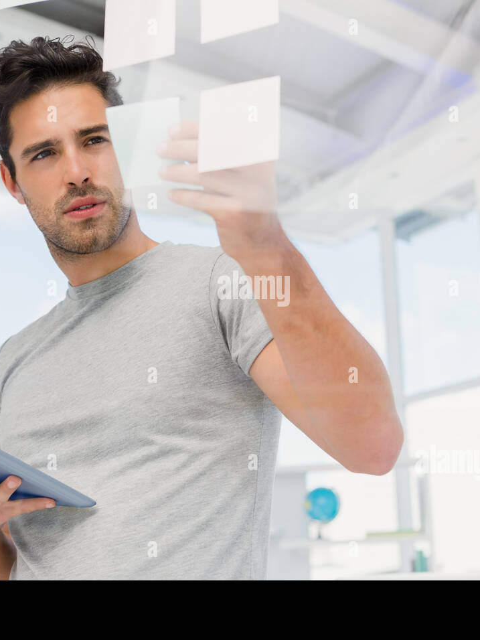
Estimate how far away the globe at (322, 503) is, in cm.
158.5
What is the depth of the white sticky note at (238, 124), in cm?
54.0
